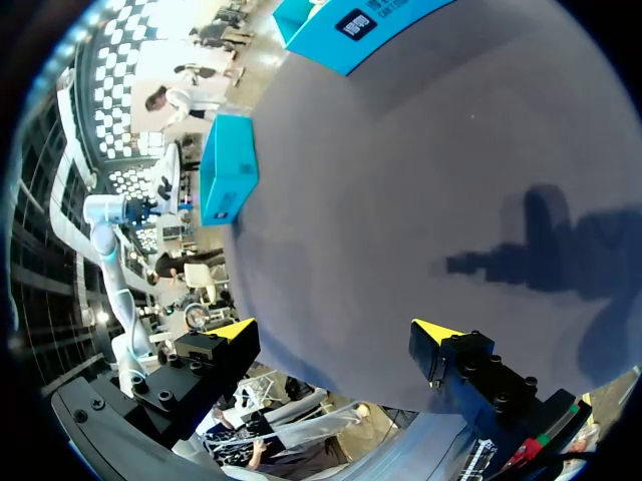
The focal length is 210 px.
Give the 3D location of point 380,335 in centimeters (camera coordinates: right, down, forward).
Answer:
(7.8, 15.1, 33.2)

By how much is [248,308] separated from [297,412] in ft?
4.666

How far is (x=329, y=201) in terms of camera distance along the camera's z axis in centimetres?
39.0

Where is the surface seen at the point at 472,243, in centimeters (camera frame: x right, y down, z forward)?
(16.6, -0.4, 21.6)

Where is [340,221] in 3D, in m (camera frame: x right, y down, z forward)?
(0.010, -0.043, 0.374)

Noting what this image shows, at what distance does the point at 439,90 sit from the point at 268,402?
428.8cm

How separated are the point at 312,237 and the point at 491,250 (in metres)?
0.332

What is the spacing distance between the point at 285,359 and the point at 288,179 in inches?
21.91

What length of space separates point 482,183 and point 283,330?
0.613m

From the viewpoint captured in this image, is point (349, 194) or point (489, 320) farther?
point (349, 194)

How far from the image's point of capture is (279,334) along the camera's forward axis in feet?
2.033

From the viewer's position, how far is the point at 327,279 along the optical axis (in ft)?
1.365

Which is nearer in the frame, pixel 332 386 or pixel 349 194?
pixel 349 194

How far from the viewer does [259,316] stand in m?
0.728

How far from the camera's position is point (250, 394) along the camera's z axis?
2.864m

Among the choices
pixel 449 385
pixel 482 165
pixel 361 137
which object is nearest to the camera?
pixel 449 385

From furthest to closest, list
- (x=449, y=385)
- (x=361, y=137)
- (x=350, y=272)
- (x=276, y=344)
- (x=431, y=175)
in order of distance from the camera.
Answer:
(x=276, y=344) > (x=350, y=272) > (x=361, y=137) > (x=431, y=175) > (x=449, y=385)

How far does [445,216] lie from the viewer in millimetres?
239

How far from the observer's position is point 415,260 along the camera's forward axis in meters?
0.277

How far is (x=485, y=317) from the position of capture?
0.675 feet

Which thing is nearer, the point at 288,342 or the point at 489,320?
the point at 489,320

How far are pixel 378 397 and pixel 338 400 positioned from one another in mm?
1888

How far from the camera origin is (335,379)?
43.6 cm
